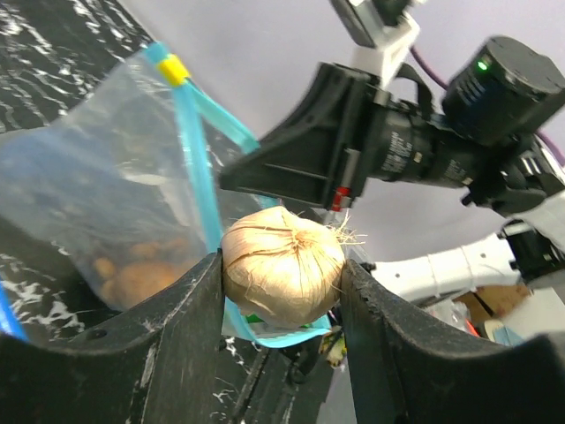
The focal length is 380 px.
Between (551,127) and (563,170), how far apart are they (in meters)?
0.361

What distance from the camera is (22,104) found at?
47.5 cm

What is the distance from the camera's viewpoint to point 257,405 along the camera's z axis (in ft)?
1.660

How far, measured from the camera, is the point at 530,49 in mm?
258

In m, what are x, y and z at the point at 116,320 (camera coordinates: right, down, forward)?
(-0.037, 0.024, 0.084)

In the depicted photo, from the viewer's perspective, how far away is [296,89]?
2.427 ft

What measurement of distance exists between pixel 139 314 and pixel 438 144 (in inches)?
10.32

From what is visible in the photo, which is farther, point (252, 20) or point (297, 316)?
point (252, 20)

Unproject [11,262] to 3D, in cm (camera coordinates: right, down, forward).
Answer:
(-27.4, 5.1, 38.4)

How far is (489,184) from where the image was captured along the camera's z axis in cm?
31.0

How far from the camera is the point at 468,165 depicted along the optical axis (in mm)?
301

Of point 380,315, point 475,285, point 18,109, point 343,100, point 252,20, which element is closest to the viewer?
point 380,315

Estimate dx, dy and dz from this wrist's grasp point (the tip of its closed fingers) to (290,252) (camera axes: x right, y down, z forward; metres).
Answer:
(0.003, -0.006, -0.016)

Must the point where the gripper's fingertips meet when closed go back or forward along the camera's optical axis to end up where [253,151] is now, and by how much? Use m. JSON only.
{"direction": "forward", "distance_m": 0.125}

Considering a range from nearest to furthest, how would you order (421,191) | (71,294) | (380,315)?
(380,315) → (71,294) → (421,191)

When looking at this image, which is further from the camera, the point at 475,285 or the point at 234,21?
the point at 234,21

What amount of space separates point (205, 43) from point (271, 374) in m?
0.613

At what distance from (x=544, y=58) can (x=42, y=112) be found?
539 mm

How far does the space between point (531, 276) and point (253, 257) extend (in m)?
0.492

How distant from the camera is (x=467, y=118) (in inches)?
10.45

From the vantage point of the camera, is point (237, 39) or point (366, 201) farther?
point (366, 201)

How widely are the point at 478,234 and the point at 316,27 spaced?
52.3 cm

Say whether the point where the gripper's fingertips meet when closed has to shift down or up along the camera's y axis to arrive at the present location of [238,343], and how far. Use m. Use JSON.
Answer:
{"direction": "down", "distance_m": 0.163}

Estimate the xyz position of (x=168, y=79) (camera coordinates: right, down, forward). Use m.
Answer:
(-0.059, -0.068, 0.198)

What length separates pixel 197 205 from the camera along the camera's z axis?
215mm

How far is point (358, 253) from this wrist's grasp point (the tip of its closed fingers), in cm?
75.9

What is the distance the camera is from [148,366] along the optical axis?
67mm
